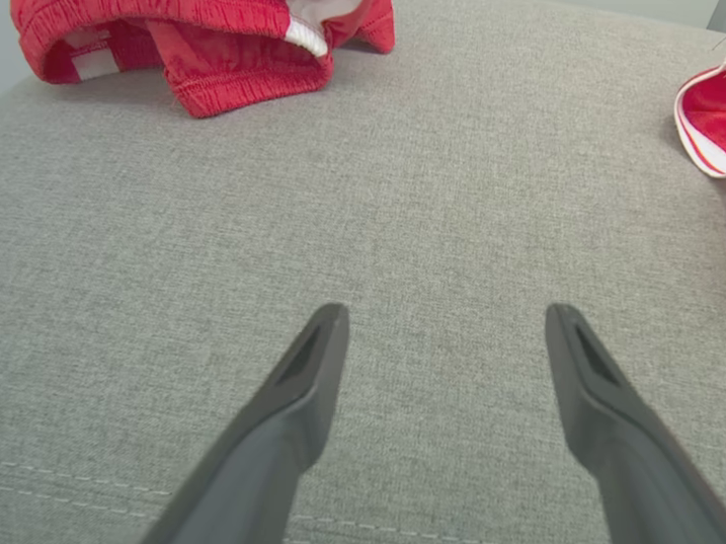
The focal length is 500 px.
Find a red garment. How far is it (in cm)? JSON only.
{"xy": [235, 12], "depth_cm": 22.9}
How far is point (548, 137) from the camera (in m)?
0.259
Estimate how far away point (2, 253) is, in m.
0.188
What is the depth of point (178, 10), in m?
0.212
